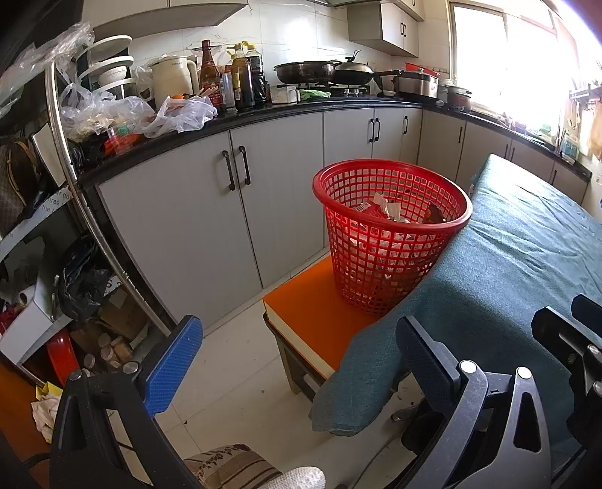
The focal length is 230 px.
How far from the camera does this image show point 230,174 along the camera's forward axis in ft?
2.090

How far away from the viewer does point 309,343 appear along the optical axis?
0.302m

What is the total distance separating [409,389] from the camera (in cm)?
66.3

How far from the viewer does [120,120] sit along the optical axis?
42.0cm

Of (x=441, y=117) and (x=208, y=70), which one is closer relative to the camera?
(x=208, y=70)

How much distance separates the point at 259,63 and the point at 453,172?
4.968 ft

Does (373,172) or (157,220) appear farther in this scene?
(157,220)

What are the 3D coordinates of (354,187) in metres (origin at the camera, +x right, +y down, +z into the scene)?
(0.089, -0.102, 0.358)

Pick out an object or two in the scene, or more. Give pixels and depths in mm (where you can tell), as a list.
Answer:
- orange stool (301, 312): 342 mm
- red mesh basket (391, 233)

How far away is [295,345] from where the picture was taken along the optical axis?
338 mm

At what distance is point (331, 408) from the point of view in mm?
202

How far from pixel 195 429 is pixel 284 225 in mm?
877

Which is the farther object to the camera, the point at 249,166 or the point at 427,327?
the point at 249,166

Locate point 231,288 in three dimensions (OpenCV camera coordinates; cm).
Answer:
(-26.4, 14.8, 87.1)

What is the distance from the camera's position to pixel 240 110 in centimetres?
62.6

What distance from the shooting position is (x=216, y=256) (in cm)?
75.1

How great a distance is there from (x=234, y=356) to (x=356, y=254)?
78.2 cm

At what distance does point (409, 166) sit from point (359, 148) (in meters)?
0.792
